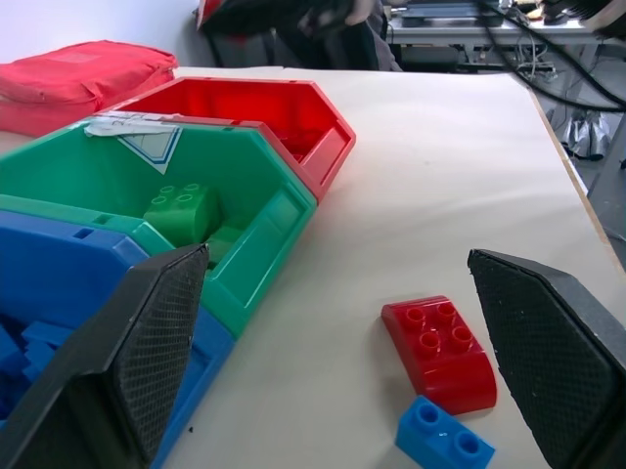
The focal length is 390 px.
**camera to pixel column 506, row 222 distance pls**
29.2 cm

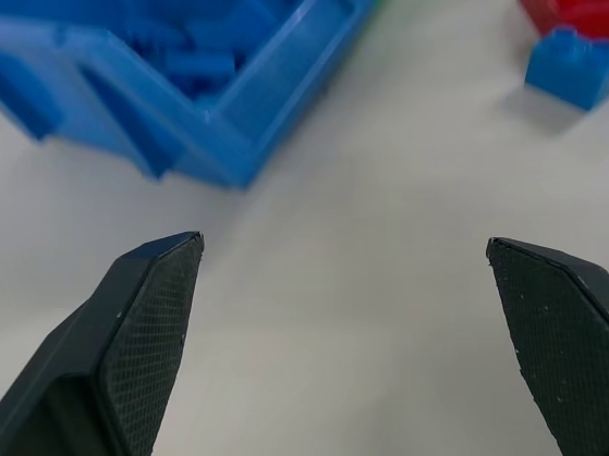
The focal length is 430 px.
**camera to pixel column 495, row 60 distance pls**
21.5 cm

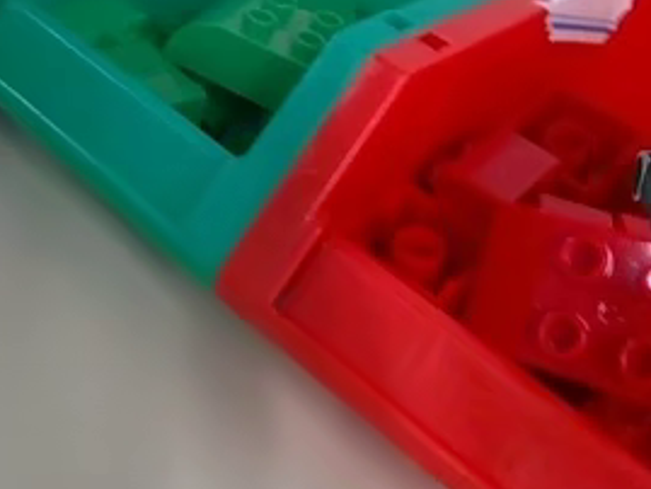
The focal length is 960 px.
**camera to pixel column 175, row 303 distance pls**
24.8 cm

